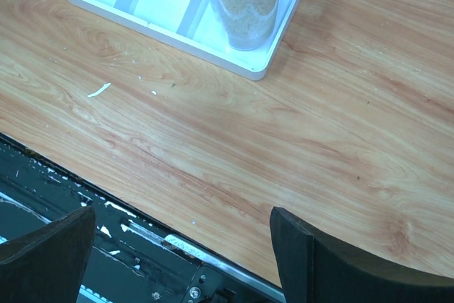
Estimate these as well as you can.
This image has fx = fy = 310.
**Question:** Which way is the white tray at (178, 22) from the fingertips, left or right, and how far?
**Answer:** Left 1.4 cm

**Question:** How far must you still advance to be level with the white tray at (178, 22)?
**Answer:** 28.7 cm

